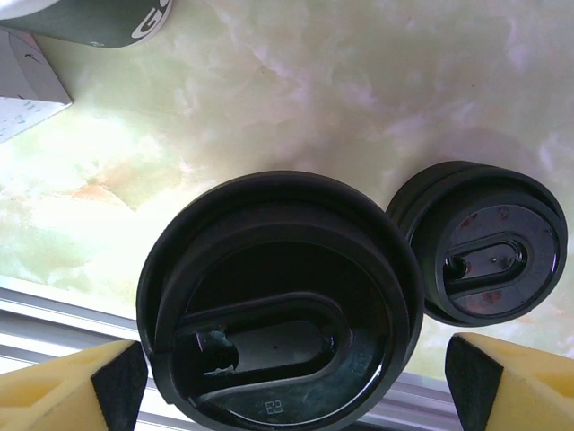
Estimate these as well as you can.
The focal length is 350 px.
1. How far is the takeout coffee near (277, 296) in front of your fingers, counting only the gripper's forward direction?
6 millimeters
